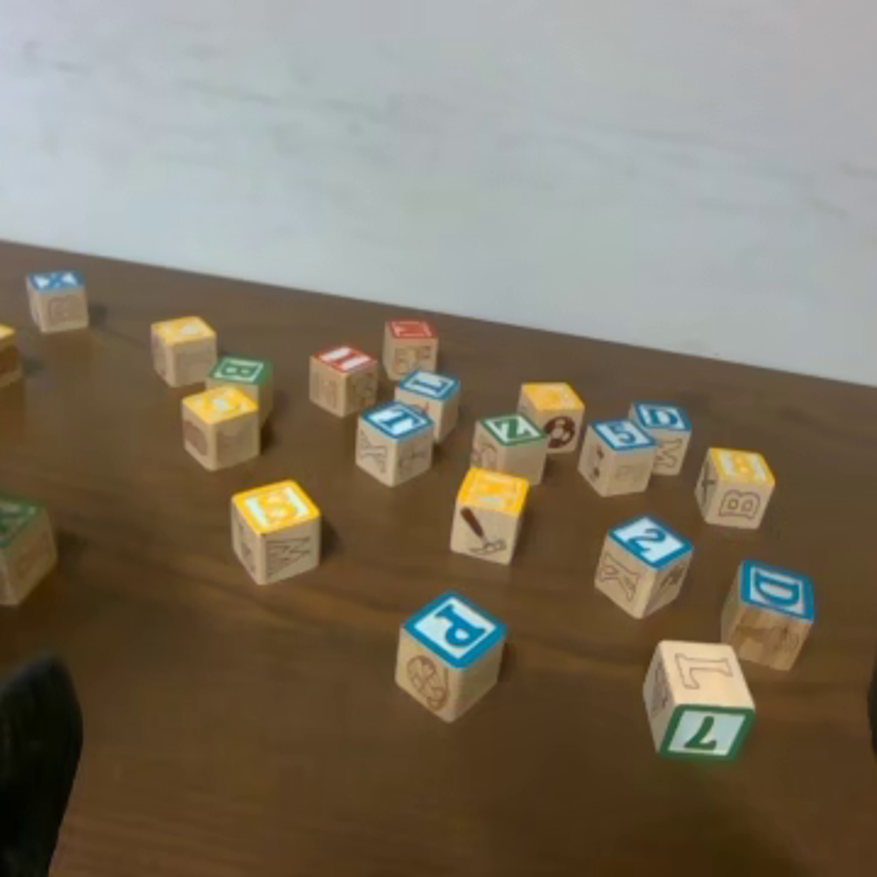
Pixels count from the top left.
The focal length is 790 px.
What advance is still needed to bring the fingertips level with the yellow block at x=274, y=507? I need it in meters. -> 0.229
lateral delta fingertips to the yellow block at x=274, y=507
I need it in meters. Count left as positive. -> 0.087
